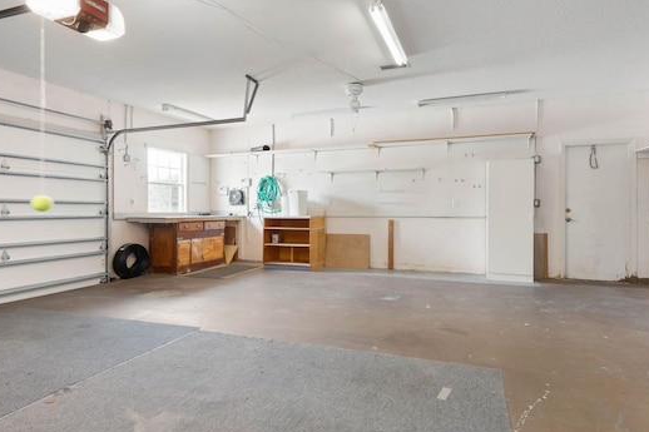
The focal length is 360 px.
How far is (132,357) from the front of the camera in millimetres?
2840

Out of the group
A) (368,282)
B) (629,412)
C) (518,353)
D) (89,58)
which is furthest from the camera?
(368,282)

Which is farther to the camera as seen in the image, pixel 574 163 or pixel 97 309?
pixel 574 163

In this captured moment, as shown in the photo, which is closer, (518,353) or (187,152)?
(518,353)

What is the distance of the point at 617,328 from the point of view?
11.4 ft

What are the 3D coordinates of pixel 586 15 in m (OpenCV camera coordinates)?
(2.39, -1.83, 3.21)

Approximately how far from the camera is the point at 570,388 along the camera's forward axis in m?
2.34

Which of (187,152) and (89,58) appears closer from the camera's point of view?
(89,58)

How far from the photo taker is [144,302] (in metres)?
4.54

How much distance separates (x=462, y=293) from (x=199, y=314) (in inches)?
133

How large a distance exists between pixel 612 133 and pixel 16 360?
7768 mm

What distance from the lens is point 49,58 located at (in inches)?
165

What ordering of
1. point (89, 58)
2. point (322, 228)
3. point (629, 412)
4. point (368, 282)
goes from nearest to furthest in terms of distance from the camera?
point (629, 412) < point (89, 58) < point (368, 282) < point (322, 228)

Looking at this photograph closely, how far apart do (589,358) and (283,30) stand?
3890mm

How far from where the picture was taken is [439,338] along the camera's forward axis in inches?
127

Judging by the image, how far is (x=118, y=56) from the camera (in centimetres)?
416

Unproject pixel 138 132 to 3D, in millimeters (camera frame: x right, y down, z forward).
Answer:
(-3300, -1498, 6318)

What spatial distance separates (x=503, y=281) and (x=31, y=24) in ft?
22.0

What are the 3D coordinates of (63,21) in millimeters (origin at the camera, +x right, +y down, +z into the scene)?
(-1558, -1161, 2101)

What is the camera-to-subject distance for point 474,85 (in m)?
5.13

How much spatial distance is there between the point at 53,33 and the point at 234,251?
5.07 metres

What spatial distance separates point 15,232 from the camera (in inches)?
184

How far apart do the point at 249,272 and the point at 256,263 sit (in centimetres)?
106
